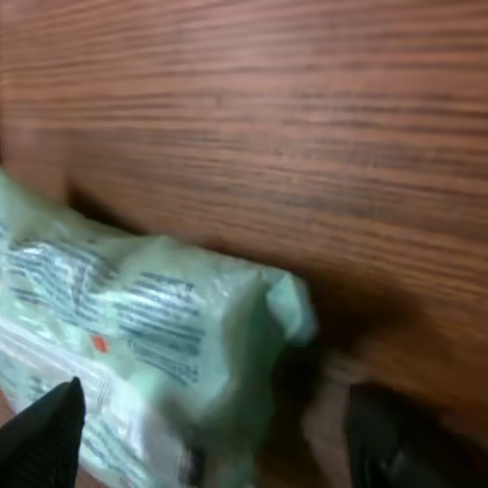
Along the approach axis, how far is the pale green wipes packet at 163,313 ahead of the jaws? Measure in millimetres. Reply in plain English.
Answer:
The pale green wipes packet at 163,313 lies ahead of the gripper tips, along the gripper axis, by 9 millimetres.
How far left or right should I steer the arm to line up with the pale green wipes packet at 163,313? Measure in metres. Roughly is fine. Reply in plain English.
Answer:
The side offset from the fingertips to the pale green wipes packet at 163,313 works out to 0.01 metres to the left.
